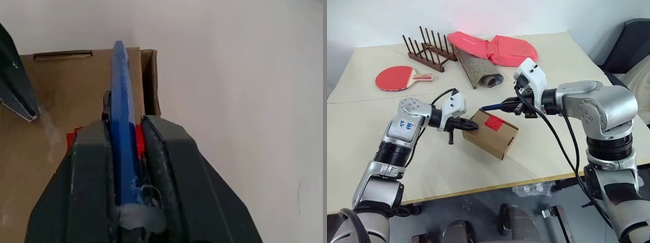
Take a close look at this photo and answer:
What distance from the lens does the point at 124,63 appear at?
118mm

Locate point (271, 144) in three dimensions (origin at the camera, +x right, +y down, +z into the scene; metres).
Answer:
(0.068, 0.014, 0.237)

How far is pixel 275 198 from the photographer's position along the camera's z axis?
0.734ft

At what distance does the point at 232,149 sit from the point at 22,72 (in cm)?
13.7

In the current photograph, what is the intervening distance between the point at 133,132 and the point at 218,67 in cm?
18.3

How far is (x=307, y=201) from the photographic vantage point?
22.4 centimetres

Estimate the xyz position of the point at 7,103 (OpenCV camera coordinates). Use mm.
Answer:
(-74, -8, 164)

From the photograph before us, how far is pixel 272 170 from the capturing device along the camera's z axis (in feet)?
0.756

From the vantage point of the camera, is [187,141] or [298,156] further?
[298,156]

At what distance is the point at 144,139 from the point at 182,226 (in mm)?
28

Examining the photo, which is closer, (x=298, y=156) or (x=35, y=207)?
(x=35, y=207)

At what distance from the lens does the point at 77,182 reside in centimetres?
6.5

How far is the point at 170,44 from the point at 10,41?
127mm

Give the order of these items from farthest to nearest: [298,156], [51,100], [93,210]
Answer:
1. [298,156]
2. [51,100]
3. [93,210]

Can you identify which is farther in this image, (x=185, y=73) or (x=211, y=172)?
(x=185, y=73)

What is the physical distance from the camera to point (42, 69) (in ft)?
0.593

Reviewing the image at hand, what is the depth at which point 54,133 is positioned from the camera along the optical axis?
0.551 feet

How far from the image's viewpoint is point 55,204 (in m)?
0.062

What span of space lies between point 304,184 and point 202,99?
0.261 feet

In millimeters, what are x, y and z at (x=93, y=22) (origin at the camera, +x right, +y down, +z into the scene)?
(-52, -76, 268)

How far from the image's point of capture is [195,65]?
25.7 cm

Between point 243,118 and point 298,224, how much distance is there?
0.069 m

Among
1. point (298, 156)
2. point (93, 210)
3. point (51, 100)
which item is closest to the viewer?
point (93, 210)
